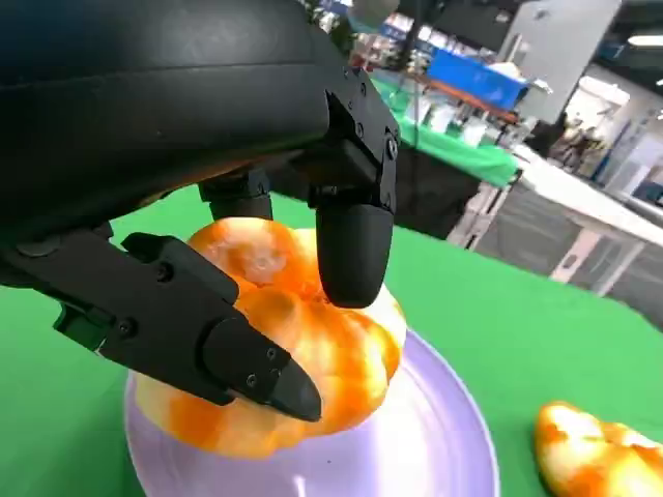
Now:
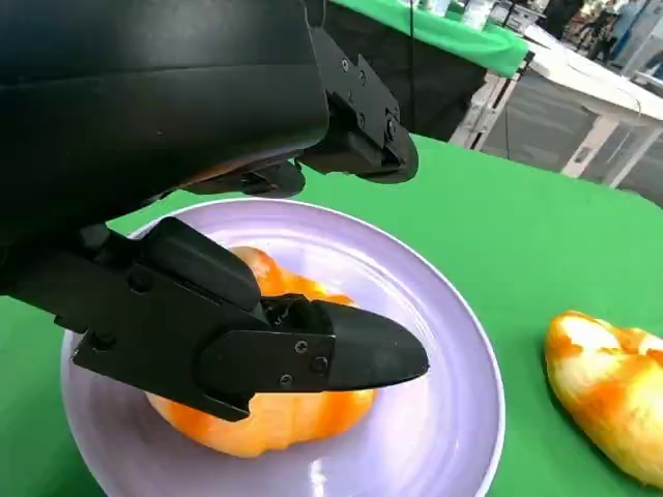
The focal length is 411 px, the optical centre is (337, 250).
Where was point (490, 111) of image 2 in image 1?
[484, 216]
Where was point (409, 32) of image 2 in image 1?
[413, 144]
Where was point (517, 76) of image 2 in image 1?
[508, 187]
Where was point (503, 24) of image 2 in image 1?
[496, 142]
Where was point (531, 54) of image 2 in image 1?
[521, 170]
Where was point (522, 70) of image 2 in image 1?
[513, 183]
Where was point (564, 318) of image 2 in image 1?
[552, 407]
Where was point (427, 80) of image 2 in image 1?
[427, 185]
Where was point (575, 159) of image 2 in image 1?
[563, 265]
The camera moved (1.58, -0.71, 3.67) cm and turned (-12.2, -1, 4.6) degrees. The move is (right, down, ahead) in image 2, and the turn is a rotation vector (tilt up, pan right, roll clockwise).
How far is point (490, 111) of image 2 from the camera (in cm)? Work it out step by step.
Match in image 1: (484, 216)
Lens distortion: small
Corrected for the turn = (484, 216) rotated by (12.2, 1, -4.6) degrees = (492, 112)
Parallax in x = 492 - 490 = 2 px, too small to triangulate
Depth: about 92.3 cm
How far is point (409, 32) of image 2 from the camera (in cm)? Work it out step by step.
Match in image 1: (413, 144)
Lens distortion: small
Corrected for the turn = (413, 144) rotated by (12.2, 1, -4.6) degrees = (414, 36)
Parallax in x = 414 - 409 = 5 px, too small to triangulate
Depth: about 80.8 cm
